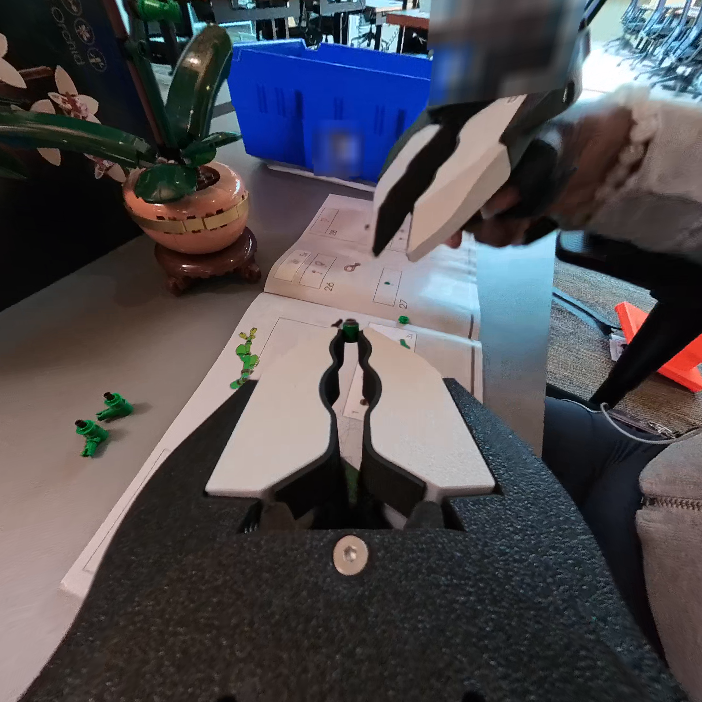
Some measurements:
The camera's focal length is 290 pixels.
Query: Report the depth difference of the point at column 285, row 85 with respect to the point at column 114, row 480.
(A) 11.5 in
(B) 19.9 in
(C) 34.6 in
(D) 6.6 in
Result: D
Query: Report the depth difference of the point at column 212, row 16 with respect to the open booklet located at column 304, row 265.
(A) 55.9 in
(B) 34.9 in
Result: A
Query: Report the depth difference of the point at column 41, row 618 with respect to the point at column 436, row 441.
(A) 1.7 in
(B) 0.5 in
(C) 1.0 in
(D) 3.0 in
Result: A
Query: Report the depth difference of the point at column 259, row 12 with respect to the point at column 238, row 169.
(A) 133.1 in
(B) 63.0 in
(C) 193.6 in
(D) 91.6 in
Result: B
